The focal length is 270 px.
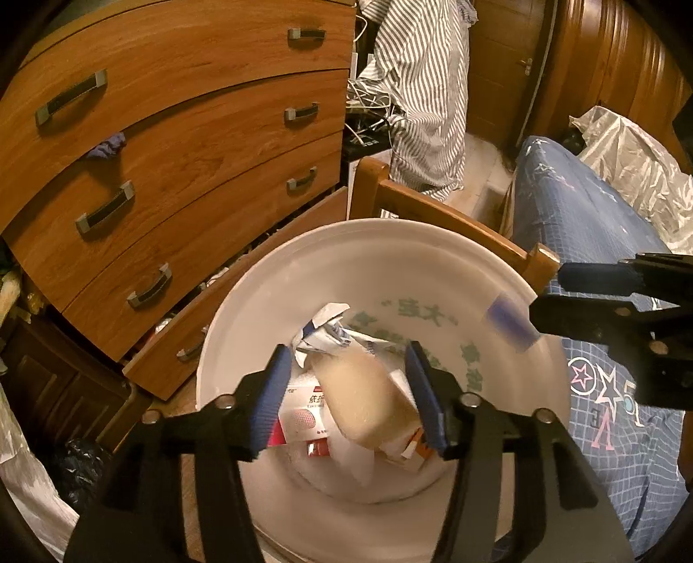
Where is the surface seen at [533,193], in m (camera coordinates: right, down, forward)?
(0.402, -0.206, 0.452)

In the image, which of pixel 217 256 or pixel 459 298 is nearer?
pixel 459 298

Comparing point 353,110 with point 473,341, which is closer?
point 473,341

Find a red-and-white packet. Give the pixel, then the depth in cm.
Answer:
[299, 416], 21.3 cm

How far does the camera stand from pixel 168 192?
326mm

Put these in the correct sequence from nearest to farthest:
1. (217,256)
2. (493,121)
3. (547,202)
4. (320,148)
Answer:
(547,202)
(217,256)
(320,148)
(493,121)

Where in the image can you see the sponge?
[364,403]

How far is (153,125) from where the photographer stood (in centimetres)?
23.7

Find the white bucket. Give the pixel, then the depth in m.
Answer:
(269, 299), 0.187 m

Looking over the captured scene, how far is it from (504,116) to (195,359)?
2.677 metres

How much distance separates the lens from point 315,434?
0.693 feet

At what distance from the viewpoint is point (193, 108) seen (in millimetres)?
275

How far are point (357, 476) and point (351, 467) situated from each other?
12mm

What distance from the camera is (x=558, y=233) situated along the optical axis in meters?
0.303

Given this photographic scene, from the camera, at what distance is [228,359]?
5.81 inches

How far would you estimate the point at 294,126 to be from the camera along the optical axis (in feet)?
1.563

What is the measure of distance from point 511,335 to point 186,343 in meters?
0.590

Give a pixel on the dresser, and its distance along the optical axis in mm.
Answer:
(173, 130), 271 mm

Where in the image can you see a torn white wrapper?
(329, 329)

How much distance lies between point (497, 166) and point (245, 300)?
2.061m

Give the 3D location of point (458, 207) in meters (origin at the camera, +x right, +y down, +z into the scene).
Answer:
(0.521, -0.383, 1.159)

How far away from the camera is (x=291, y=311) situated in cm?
21.7
